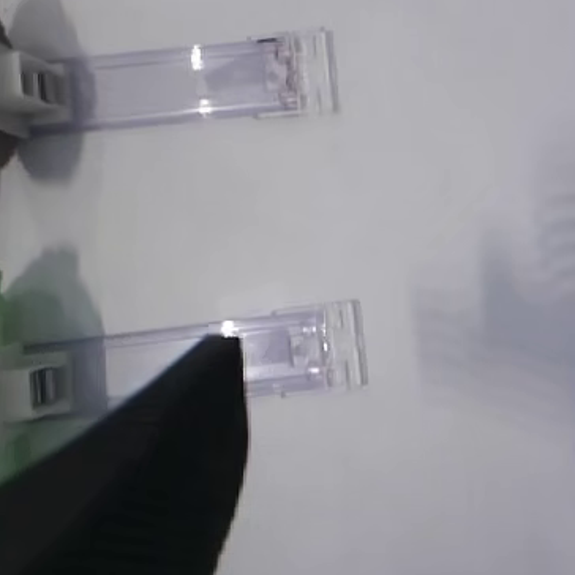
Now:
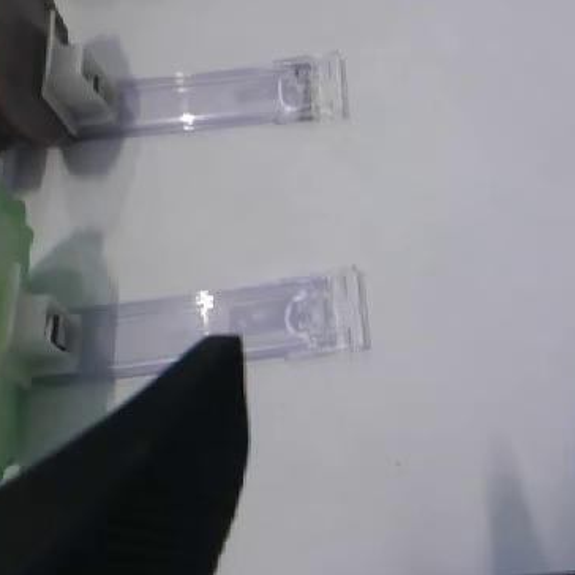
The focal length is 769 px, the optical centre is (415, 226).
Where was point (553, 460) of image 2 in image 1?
[543, 498]
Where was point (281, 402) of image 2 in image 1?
[281, 439]
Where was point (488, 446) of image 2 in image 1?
[482, 484]
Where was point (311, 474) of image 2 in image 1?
[313, 510]
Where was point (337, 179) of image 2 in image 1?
[327, 190]
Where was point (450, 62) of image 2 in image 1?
[455, 37]
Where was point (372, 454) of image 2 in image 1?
[370, 491]
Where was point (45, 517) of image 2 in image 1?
on the gripper
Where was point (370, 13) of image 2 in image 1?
out of view
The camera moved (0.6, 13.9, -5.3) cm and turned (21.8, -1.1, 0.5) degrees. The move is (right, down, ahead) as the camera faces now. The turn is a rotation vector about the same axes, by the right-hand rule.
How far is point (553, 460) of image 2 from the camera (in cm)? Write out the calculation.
In image 1: (543, 498)
Lens distortion: small
Corrected for the turn = (543, 498) rotated by (-21.8, 1.1, -0.5) degrees = (598, 902)
Shift in y = 902 − 460 = 442 px
Pixels from centre = 902 − 226 = 676 px
Depth = (focal length × move down − pixels from centre × move ahead) ÷ shift = (769 × 13.9 − 676 × (-5.3)) ÷ 442 = (10689.1 − (-3582.8)) ÷ 442 = 14271.9 ÷ 442 = 32.3 cm
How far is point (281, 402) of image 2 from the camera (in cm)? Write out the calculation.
In image 1: (281, 439)
Lens distortion: small
Corrected for the turn = (281, 439) rotated by (-21.8, 1.1, -0.5) degrees = (273, 811)
Shift in y = 811 − 402 = 409 px
Pixels from centre = 811 − 226 = 585 px
Depth = (focal length × move down − pixels from centre × move ahead) ÷ shift = (769 × 13.9 − 585 × (-5.3)) ÷ 409 = (10689.1 − (-3100.5)) ÷ 409 = 13789.6 ÷ 409 = 33.7 cm
